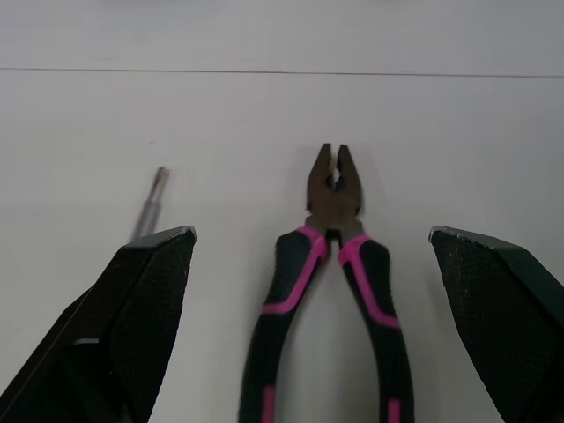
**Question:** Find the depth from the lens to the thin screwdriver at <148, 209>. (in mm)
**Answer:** Maybe 180 millimeters.

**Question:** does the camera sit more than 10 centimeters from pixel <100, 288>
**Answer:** No

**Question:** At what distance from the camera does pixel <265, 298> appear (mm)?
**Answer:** 158 millimeters, roughly.

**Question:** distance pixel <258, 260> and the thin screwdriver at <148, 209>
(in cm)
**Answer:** approx 6.4 centimeters

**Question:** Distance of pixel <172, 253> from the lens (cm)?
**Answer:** It's 8.3 centimeters away.

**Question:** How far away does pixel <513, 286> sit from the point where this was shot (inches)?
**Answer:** That's 2.6 inches.

